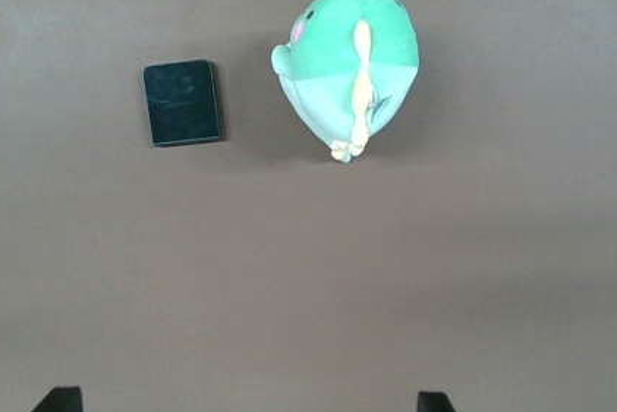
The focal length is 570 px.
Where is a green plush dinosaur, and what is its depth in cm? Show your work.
Pixel: (345, 65)
Endpoints: (297, 19), (397, 106)
Size in the image = √((397 - 297)² + (106 - 19)²) = 133 px
Actual size ≈ 10.5 cm
Distance = focal length × actual size / size in the image = 570 × 10.5 / 133 = 45.0 cm
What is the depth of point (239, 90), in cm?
60.4
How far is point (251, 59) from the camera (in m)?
0.60
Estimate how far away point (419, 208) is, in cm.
62.7
